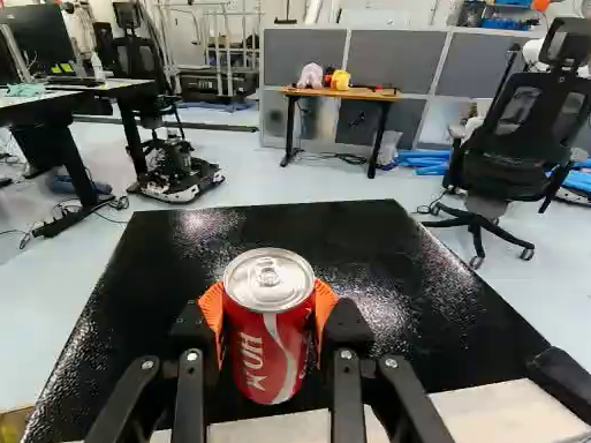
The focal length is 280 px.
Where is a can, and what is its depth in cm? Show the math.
Location: (270, 342)
Edges: (228, 326), (307, 326)
Apparent span = 307 - 228 = 79 px
True span: about 4.6 cm
Depth = focal length * true span / apparent span = 280 * 4.6 / 79 = 16.3 cm
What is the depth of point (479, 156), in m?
1.539
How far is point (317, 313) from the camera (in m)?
0.157
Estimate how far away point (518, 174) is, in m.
1.445
